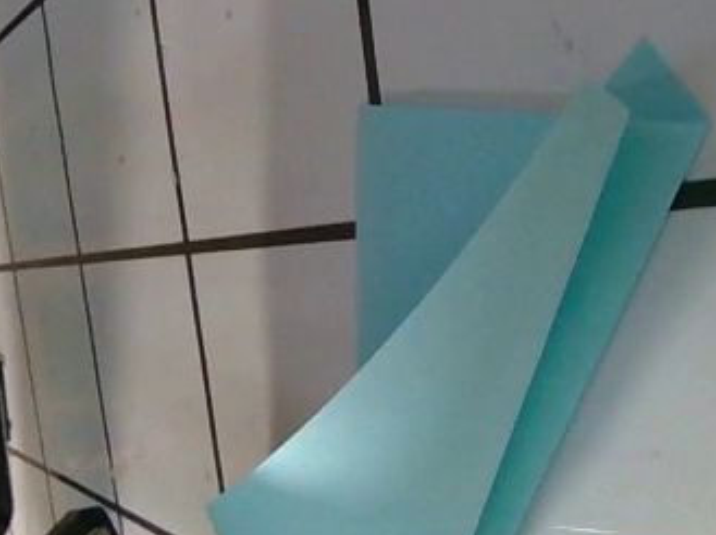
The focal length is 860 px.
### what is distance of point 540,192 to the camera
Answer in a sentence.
Point 540,192 has a depth from the camera of 0.131 meters.

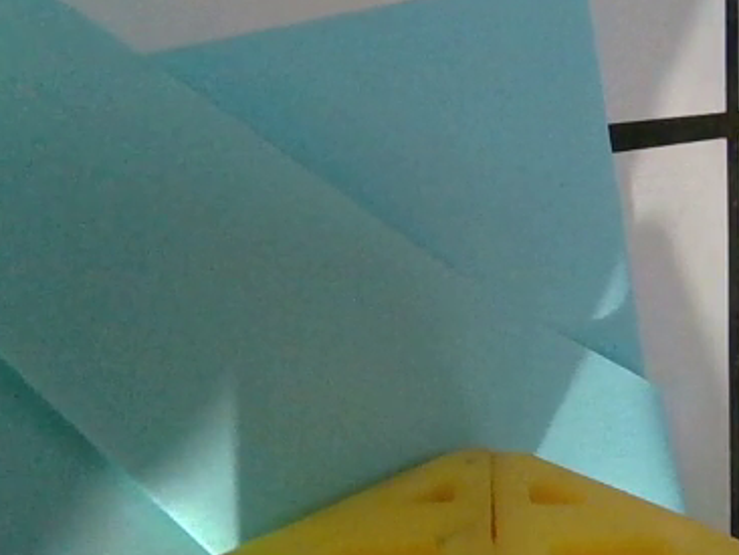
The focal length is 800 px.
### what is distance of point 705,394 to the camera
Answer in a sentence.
Point 705,394 has a depth from the camera of 0.124 meters.

